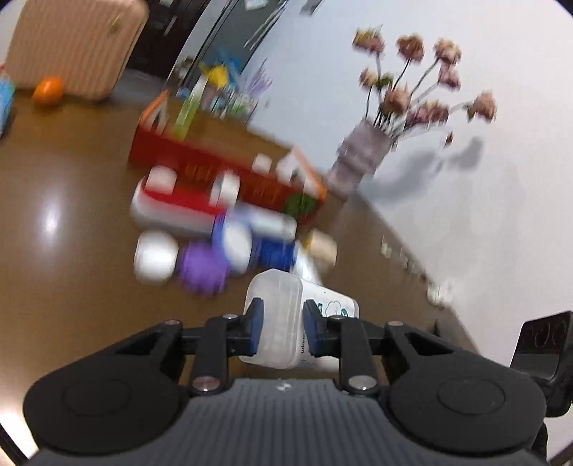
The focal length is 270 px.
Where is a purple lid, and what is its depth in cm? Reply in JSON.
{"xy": [202, 269], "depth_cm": 24.8}
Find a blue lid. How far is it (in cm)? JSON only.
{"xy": [276, 253], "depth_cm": 33.9}
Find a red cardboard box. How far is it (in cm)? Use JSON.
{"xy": [222, 172], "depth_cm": 37.8}
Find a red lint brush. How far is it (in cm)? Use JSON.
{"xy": [172, 212], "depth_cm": 27.3}
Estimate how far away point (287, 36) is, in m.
1.918
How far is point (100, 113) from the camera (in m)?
0.389
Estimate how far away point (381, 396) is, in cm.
5.4
